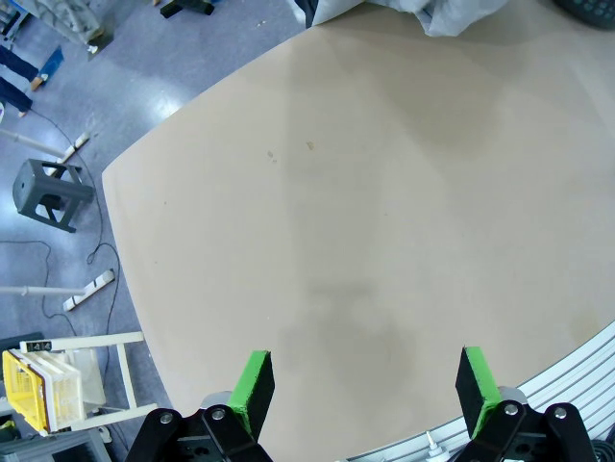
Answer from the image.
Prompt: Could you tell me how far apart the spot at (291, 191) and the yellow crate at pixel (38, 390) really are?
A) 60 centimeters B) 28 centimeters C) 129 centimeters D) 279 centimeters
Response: C)

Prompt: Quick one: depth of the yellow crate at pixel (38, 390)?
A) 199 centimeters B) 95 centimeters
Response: B)

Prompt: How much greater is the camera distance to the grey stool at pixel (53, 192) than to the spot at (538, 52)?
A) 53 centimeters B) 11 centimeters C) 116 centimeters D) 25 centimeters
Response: C)

